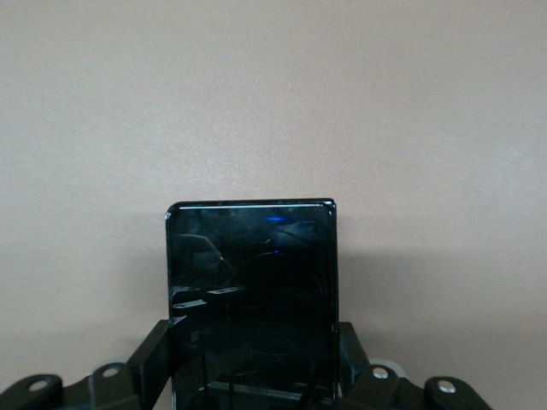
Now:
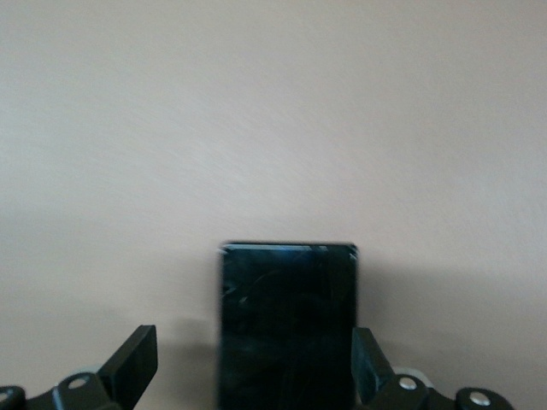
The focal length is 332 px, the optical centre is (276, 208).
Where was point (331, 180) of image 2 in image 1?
[292, 136]
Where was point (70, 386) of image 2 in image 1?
on the gripper
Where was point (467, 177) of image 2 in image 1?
[420, 120]
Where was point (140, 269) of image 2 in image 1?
[105, 249]
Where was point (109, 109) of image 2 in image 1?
[48, 83]
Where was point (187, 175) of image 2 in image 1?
[144, 145]
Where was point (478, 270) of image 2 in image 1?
[440, 208]
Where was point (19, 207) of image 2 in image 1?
out of view
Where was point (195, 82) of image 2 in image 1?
[140, 47]
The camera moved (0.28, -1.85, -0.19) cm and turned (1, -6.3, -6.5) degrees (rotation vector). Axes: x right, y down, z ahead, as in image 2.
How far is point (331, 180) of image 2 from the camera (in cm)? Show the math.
Match in image 1: (292, 136)
Lens distortion: small
Without the rotation = (292, 136) rotated by (-1, 6.3, 6.5) degrees = (337, 146)
Disparity in y = 146 - 180 = -34 px
Pixels from centre = 146 - 208 = -62 px
Depth = (focal length * move down - pixels from centre * move ahead) / disparity = (332 * (-1.85) - (-62) * (-0.19)) / (-34) = (-614.2 - 11.78) / (-34) = -625.98 / (-34) = 18.4 cm
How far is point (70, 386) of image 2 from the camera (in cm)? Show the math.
Match in image 1: it moves with the camera, so can't triangulate
Depth ≈ 10.2 cm
